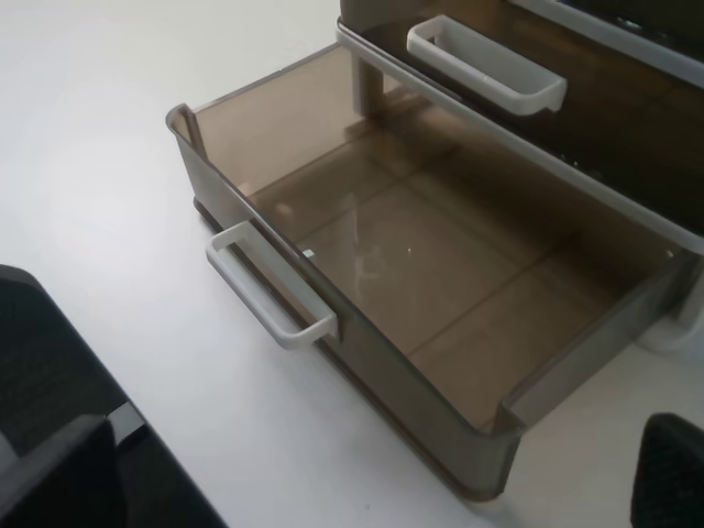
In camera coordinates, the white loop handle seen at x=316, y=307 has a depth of 40 centimetres.
